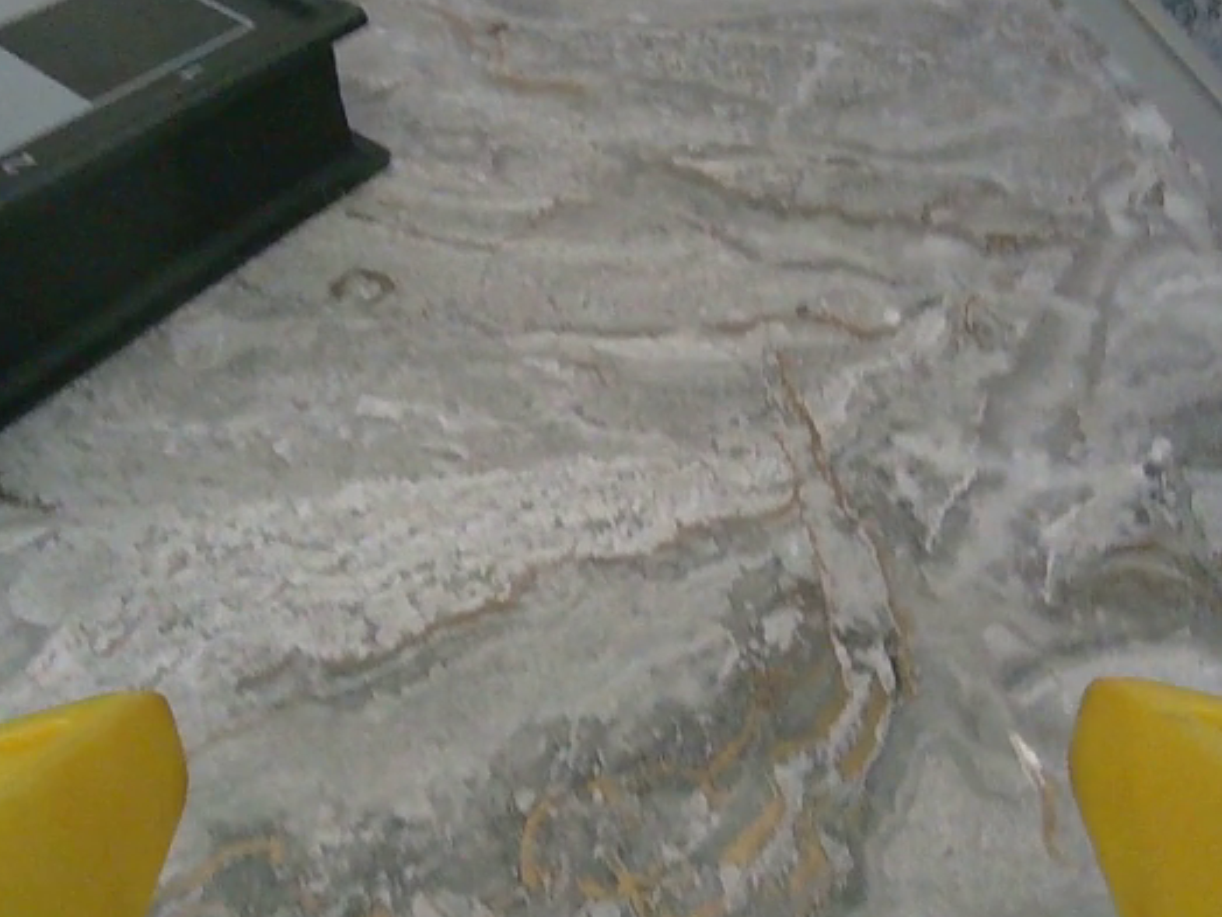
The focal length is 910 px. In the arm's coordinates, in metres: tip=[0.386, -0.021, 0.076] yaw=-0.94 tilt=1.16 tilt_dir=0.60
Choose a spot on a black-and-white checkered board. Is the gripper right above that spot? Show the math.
Black-and-white checkered board: at (17, 24)
Where the gripper would land: (608, 877)
Error right in the picture ~ -0.130 m
Error up in the picture ~ 0.157 m
Picture right, in the arm's axes = (cos(yaw), sin(yaw)) = (cos(-0.94), sin(-0.94)) = (0.590, -0.808)
Picture up, in the arm's axes = (-sin(yaw), cos(yaw)) = (0.808, 0.590)
Move = error right * picture right + error up * picture up = -0.130 * (0.590, -0.808) + 0.157 * (0.808, 0.590) = (0.050, 0.198) m
New position = tip + move = (0.386, -0.021) + (0.050, 0.198) = (0.436, 0.177) m
Distance to move = sqrt(0.050**2 + 0.198**2) = 0.204 m
Lined up (within 0.02 m)? 0.204 >= 0.02, so no
